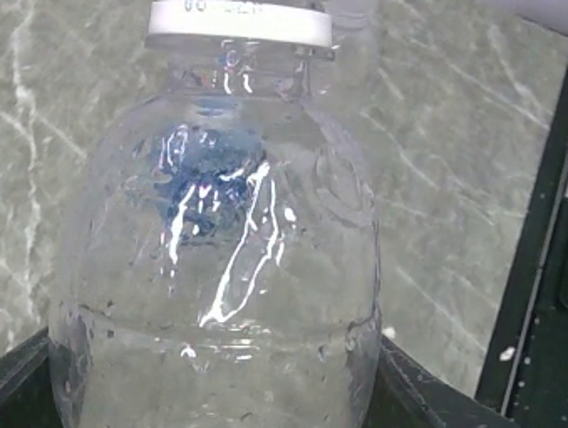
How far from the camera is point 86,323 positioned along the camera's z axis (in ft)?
0.37

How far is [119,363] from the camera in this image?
0.357 feet

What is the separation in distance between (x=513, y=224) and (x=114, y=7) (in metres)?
0.42

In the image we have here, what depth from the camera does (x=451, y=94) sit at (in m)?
0.65

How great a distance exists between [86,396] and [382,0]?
2.182 feet

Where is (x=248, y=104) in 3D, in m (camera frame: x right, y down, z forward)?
(-0.006, -0.019, 0.118)

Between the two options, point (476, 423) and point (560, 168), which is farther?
point (560, 168)

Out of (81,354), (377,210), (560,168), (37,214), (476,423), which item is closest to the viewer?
(476,423)

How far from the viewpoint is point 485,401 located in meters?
0.48

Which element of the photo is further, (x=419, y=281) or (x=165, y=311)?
(x=419, y=281)

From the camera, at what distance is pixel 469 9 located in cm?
73.1

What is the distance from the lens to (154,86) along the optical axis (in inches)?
23.09

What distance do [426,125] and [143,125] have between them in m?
0.53

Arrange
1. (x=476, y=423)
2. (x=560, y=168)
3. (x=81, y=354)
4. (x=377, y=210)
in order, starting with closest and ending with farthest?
1. (x=476, y=423)
2. (x=81, y=354)
3. (x=377, y=210)
4. (x=560, y=168)

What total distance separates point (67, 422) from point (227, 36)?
3.01 inches

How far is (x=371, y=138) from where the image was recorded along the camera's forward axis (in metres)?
0.60

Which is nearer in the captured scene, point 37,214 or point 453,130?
point 37,214

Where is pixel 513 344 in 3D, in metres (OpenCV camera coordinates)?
(0.176, 0.101, 0.508)

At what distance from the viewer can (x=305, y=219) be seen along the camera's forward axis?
11.1 centimetres

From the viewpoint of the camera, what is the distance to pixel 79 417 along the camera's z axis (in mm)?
115

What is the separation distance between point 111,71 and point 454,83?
328 mm

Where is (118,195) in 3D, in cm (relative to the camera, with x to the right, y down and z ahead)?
(-2.9, -0.3, 11.2)
